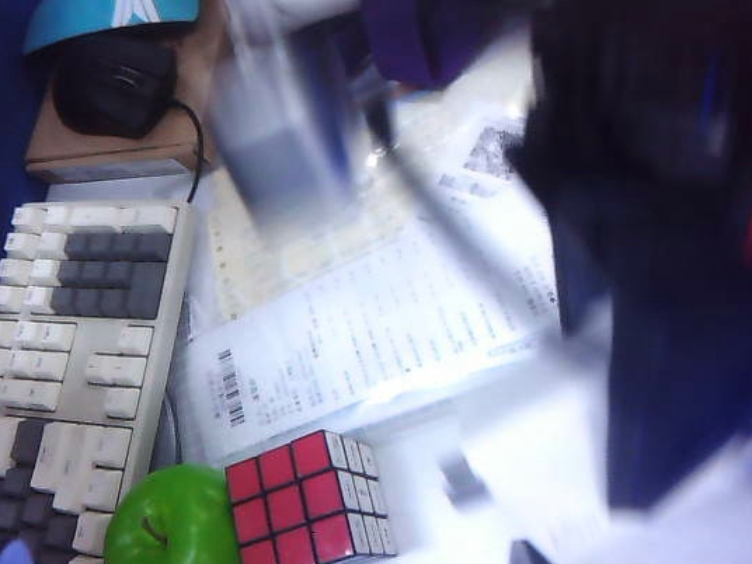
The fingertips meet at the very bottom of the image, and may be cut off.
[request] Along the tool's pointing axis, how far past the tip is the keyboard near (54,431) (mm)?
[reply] 234 millimetres or so.
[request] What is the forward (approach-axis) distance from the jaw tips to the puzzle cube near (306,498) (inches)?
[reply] 5.8 inches along the approach axis.
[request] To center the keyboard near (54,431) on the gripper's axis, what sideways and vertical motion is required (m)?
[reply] Go 0.157 metres to the left and 0.183 metres down.
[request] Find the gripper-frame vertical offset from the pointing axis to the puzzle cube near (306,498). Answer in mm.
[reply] Go 146 millimetres down.
